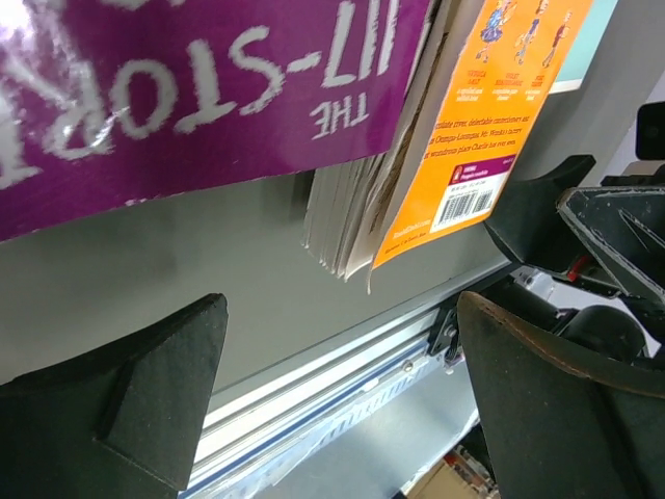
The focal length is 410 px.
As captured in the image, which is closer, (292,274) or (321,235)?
(321,235)

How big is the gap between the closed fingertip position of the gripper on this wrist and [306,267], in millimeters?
61

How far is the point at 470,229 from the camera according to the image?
1.061ft

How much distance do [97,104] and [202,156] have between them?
2.2 centimetres

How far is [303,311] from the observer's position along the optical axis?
0.23m

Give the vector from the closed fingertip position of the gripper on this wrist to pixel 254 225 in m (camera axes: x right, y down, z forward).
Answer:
(-0.036, -0.029, 0.018)

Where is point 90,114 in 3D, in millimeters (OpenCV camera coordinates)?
(-37, -20, 61)

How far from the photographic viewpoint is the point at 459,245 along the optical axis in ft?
1.08

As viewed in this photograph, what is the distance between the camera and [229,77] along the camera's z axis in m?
0.07

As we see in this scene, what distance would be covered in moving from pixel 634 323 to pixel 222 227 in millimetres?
380

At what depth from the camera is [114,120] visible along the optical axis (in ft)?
0.21

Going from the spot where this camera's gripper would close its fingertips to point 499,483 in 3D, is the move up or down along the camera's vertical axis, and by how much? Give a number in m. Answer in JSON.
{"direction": "down", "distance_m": 0.045}

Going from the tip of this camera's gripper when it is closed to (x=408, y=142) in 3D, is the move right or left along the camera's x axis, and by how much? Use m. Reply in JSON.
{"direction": "right", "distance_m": 0.022}

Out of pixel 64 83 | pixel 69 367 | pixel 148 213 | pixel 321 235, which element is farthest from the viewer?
pixel 321 235

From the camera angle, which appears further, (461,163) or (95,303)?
(461,163)

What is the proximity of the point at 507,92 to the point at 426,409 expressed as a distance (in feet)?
1.54

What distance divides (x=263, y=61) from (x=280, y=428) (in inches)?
10.38

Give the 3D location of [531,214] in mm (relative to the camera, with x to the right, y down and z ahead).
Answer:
(142, -26, 296)

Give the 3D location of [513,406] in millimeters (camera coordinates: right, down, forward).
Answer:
(43, 39, 99)

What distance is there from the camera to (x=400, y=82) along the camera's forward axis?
110mm

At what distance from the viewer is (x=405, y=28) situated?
100mm

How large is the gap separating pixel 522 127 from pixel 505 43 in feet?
0.20

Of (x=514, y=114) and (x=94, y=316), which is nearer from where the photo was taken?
(x=94, y=316)

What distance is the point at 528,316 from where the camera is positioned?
38.8cm

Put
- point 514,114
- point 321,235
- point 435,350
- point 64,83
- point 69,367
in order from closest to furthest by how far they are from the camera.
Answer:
point 64,83 → point 69,367 → point 321,235 → point 514,114 → point 435,350

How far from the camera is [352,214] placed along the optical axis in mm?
148

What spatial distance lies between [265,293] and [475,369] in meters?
0.10
